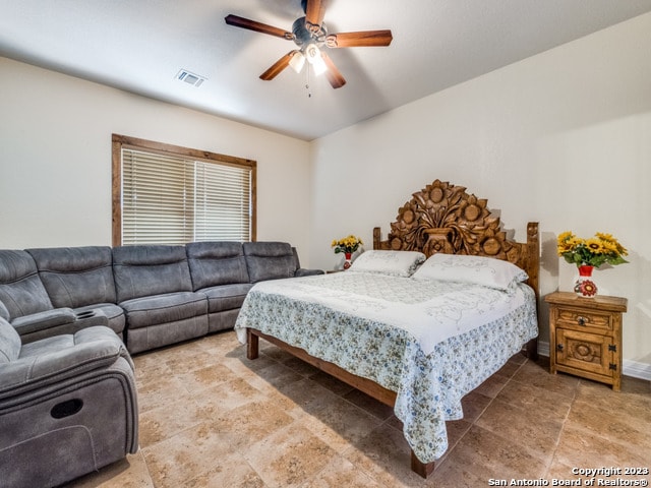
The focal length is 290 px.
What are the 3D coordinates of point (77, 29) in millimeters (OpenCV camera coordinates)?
(-2070, -1790, 2395)

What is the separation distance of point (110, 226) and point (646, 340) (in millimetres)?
5330

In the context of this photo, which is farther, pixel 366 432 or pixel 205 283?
pixel 205 283

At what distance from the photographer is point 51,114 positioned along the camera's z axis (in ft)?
9.94

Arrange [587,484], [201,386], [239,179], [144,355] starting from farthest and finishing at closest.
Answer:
[239,179], [144,355], [201,386], [587,484]

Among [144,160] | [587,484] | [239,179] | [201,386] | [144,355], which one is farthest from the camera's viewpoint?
[239,179]

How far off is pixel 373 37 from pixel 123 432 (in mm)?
2821

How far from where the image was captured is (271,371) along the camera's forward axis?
2.47 m

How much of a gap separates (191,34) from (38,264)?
2.55m

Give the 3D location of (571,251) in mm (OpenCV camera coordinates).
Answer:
(2028, 63, 2365)

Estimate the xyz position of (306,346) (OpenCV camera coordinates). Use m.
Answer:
(-0.13, 0.71, 2.00)

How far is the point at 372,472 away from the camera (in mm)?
1385

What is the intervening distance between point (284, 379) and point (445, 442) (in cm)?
138

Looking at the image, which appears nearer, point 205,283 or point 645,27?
point 645,27

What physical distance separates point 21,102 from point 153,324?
2597 millimetres

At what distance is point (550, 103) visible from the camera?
2.72 meters

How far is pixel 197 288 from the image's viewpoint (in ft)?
12.0

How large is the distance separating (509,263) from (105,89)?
15.5 ft

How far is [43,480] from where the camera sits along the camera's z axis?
1202 mm

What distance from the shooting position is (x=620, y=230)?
2.37 m

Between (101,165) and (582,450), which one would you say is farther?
(101,165)

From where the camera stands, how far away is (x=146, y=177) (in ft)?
12.1

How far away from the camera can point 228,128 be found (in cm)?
435
